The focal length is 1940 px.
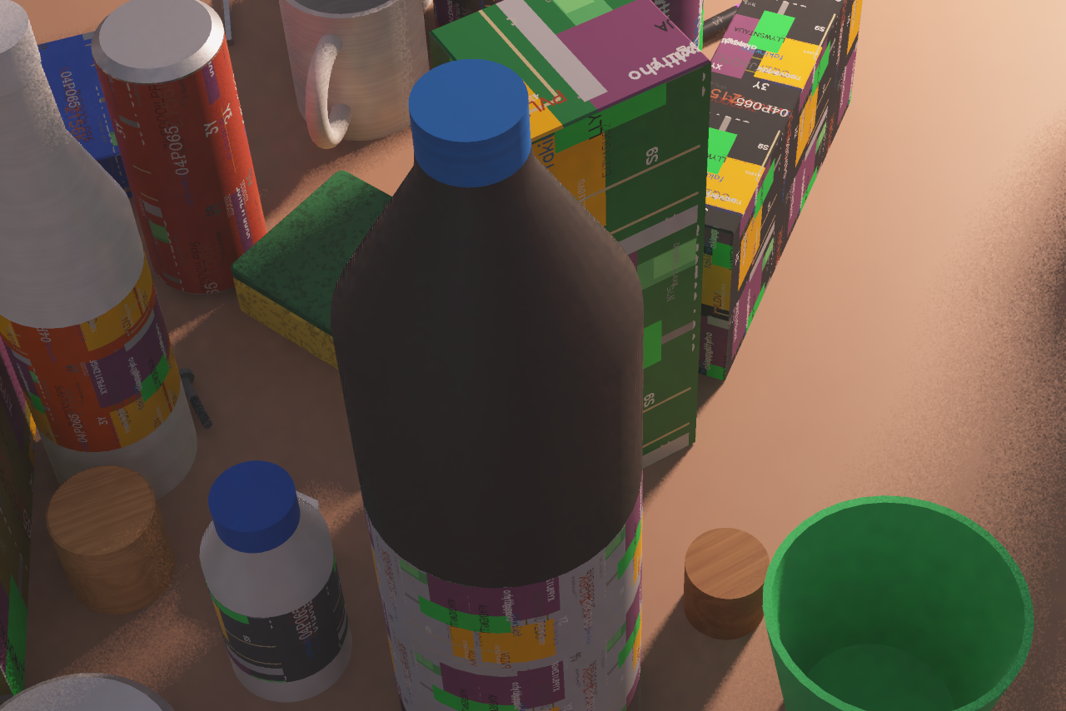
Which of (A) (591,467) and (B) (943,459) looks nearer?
(A) (591,467)

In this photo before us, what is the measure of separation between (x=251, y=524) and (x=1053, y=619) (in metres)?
0.308

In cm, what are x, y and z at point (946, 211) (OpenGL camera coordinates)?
(18.7, 6.5, -87.6)

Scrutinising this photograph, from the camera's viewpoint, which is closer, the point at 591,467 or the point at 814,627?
the point at 591,467

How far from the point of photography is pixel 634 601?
634 millimetres

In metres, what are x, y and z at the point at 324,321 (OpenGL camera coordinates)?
(-0.087, 0.014, -0.810)

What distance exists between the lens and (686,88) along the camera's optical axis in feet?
2.098

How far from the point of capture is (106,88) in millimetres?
774

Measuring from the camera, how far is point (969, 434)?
0.797 m

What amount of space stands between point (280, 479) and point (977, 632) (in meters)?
0.253

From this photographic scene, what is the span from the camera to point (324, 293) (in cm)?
82.0

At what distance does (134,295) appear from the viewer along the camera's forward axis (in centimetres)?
71.4

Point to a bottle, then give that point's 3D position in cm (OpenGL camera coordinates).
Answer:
(496, 416), at (-1.0, -1.6, -51.4)

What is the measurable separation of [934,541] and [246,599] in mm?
244

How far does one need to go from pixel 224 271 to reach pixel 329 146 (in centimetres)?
7.9

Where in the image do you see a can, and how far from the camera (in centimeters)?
(181, 138), 78.3 centimeters

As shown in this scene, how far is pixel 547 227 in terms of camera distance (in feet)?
1.651

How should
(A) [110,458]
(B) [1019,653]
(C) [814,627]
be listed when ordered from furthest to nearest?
1. (A) [110,458]
2. (C) [814,627]
3. (B) [1019,653]

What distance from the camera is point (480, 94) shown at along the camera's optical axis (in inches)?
19.05
